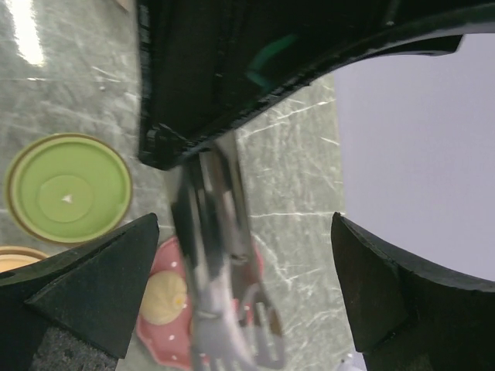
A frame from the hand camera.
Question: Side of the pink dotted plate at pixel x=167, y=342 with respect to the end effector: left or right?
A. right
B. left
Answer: B

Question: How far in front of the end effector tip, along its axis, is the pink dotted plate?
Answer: 0.3 inches

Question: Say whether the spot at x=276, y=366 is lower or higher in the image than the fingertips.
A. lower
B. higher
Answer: A

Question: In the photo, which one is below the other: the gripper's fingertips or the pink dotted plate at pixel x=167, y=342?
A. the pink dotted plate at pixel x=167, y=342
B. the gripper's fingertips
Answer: A

